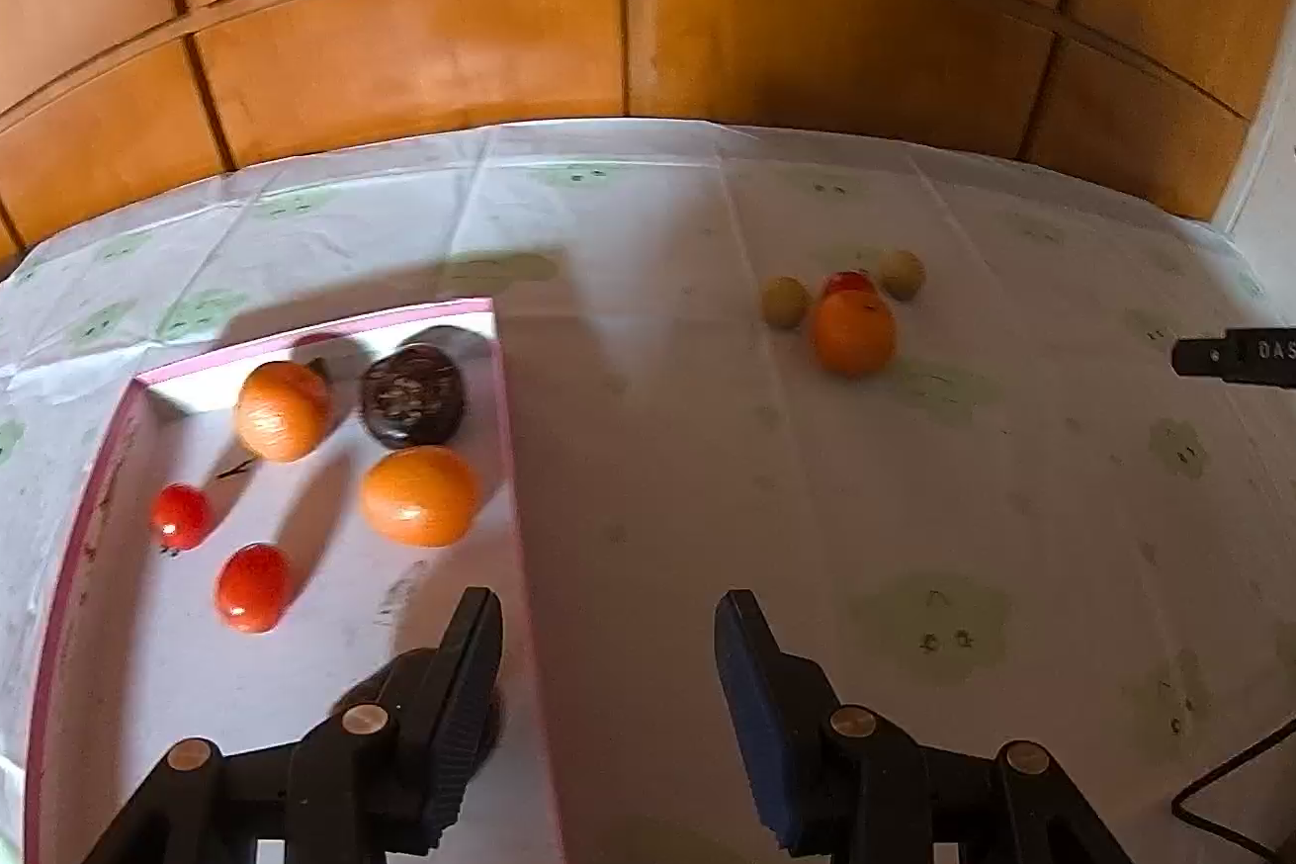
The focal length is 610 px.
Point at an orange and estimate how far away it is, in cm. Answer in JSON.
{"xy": [420, 492], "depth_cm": 18.3}
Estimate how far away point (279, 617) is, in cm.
17.6
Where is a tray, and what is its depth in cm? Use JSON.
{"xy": [140, 666], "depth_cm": 16.7}
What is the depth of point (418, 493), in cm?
18.3
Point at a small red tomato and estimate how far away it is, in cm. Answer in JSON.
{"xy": [255, 576], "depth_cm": 17.1}
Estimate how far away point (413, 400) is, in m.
0.213
